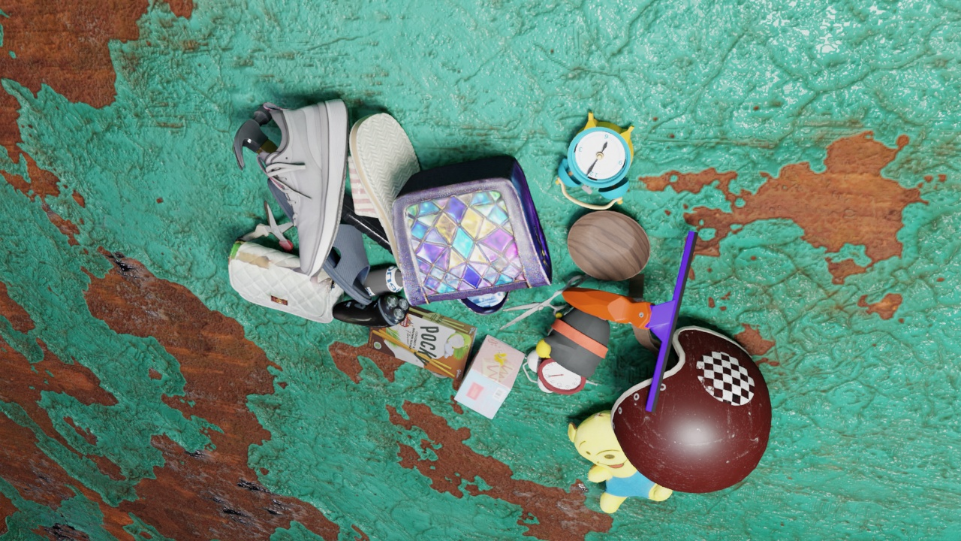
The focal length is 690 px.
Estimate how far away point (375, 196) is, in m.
1.02
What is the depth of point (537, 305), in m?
1.06
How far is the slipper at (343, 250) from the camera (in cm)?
112.8
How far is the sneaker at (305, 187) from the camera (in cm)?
100.5
